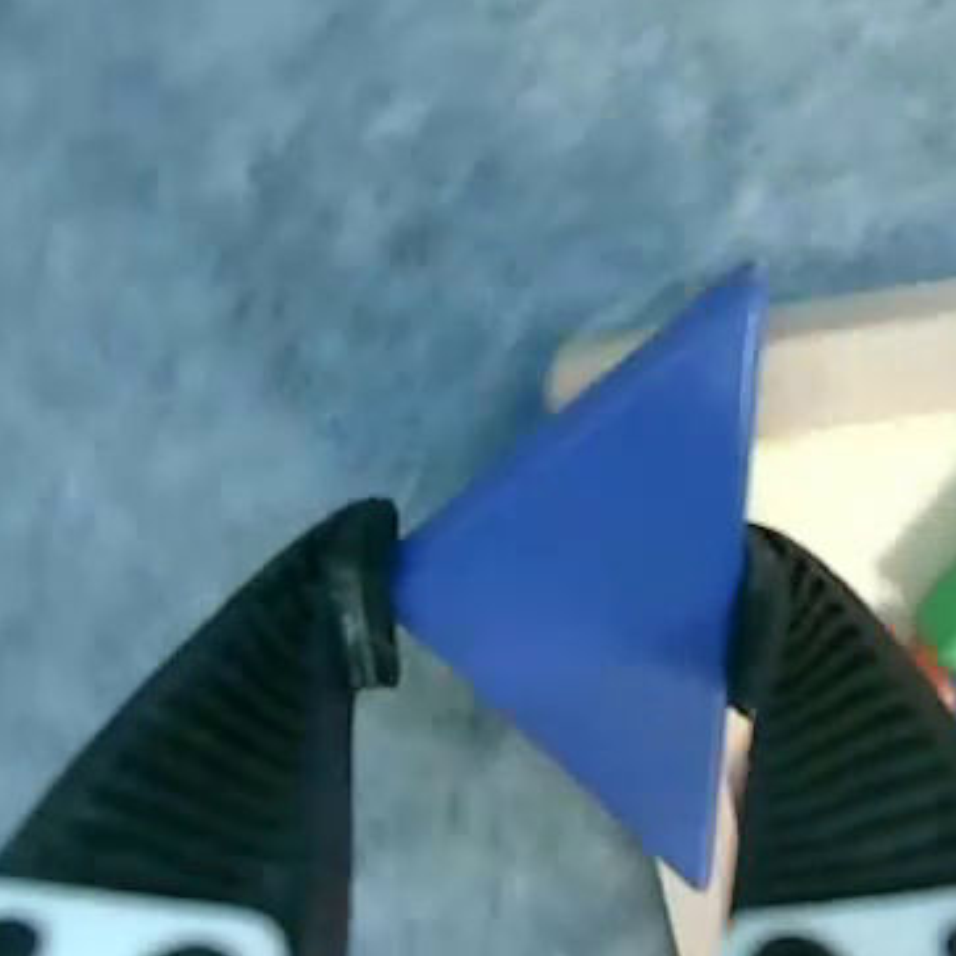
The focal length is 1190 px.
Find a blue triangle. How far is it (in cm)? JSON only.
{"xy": [572, 585], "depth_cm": 11.1}
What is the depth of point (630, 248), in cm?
11.7
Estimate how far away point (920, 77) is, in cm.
10.9
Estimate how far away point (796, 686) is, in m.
0.098
